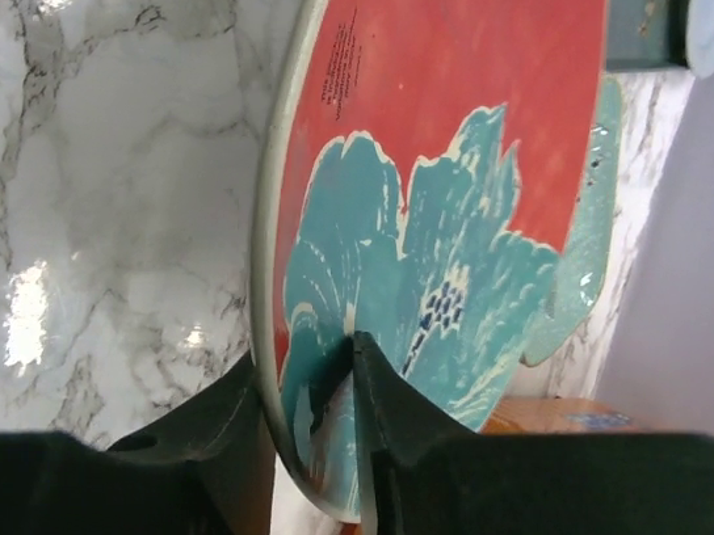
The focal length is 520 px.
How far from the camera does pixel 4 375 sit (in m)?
0.20

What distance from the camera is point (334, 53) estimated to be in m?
0.10

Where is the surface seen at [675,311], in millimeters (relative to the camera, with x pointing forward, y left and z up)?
(597, -363, -50)

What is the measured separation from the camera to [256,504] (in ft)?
0.33

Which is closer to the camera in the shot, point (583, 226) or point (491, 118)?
point (491, 118)

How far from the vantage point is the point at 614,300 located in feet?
1.98

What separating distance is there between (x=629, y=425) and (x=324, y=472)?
1.322 feet

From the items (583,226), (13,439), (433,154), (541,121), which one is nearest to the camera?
(13,439)

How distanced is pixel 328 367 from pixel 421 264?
0.188ft

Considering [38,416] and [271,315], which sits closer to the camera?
[271,315]

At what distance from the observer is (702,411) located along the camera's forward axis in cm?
56.9

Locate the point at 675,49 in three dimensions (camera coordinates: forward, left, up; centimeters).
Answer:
(51.4, -31.1, 21.4)

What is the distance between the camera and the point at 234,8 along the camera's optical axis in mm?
230

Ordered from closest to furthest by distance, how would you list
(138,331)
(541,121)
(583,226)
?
(541,121) < (138,331) < (583,226)

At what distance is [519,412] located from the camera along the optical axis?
0.41m

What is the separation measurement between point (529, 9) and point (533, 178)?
67 mm

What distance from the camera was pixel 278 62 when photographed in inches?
9.86

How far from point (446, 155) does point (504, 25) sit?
0.157 ft

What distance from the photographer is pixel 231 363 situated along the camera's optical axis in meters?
0.28

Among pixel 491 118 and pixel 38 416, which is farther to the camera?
pixel 38 416

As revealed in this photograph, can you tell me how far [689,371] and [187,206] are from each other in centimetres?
58.4

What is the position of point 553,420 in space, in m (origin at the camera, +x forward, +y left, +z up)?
(0.402, -0.152, -0.119)

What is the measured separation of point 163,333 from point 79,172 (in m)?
0.08
